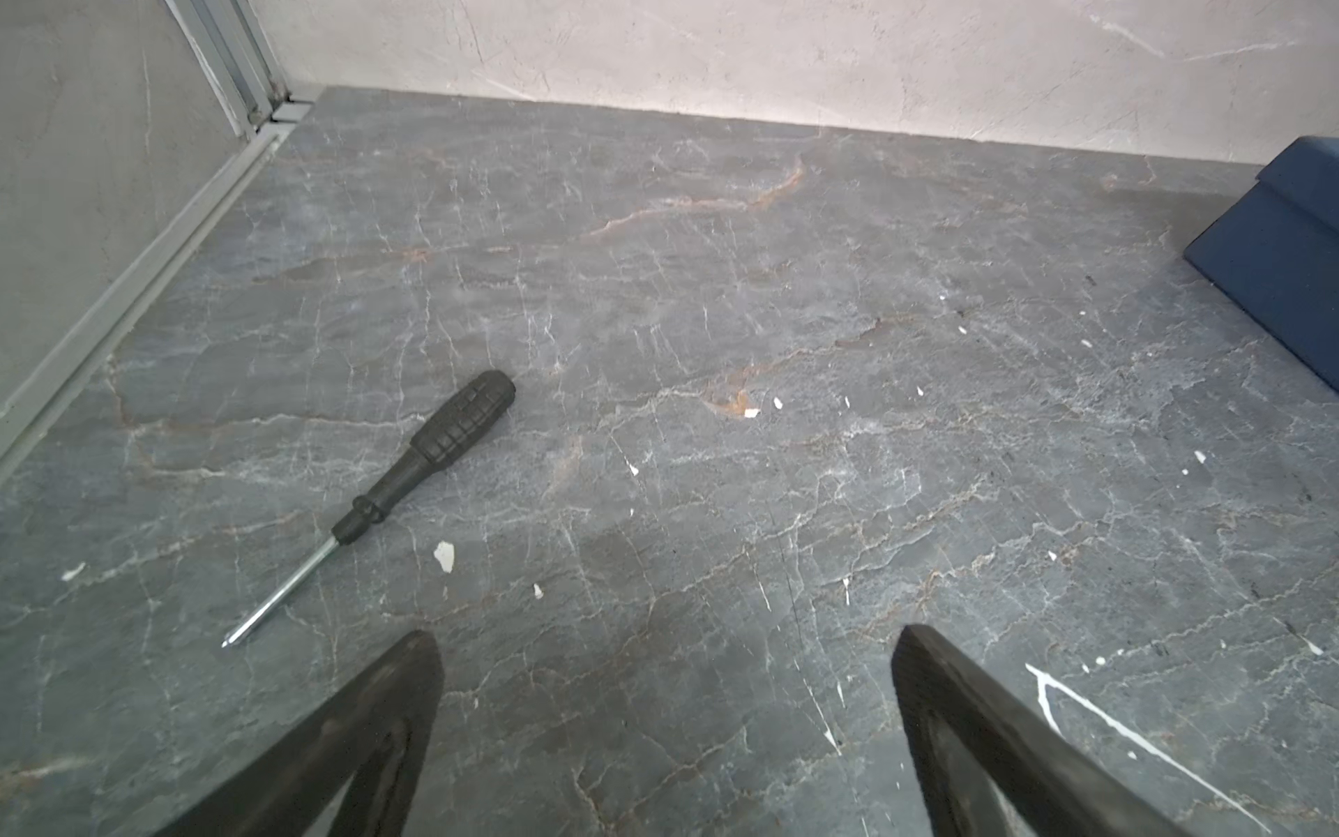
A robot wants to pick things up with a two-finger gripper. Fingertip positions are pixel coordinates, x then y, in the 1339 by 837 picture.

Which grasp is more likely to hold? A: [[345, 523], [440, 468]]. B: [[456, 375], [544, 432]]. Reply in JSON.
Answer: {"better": "B", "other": "too_narrow"}

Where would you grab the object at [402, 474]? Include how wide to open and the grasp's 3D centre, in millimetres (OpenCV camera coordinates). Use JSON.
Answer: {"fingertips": [[365, 467], [425, 523]], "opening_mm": 33, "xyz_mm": [-97, 32, 166]}

